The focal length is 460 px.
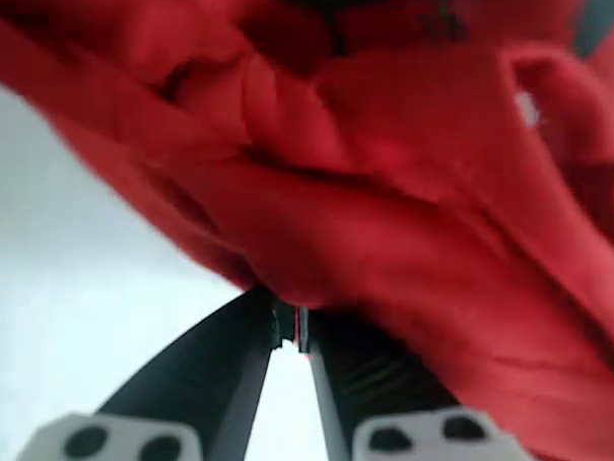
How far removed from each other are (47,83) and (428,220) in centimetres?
9.1

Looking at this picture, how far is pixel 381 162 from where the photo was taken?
108 mm

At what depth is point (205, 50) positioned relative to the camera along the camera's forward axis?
104mm

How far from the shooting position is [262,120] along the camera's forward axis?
10.7 cm

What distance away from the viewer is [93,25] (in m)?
0.099

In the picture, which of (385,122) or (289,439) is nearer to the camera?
(385,122)

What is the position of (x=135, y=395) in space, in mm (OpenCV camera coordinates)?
(-31, 30, 86)

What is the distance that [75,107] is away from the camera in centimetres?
10.4

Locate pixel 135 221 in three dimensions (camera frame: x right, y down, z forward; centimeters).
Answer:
(-4.5, -0.2, 12.0)

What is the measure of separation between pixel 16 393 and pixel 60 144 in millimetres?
87

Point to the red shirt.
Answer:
(390,206)

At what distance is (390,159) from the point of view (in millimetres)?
107

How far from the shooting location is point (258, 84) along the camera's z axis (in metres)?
0.105

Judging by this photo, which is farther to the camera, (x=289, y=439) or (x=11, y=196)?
(x=289, y=439)

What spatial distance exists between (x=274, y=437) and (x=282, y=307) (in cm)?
5.3

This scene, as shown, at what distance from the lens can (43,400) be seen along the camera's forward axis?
0.487ft

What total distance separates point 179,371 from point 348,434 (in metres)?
0.037

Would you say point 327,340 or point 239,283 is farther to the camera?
point 239,283
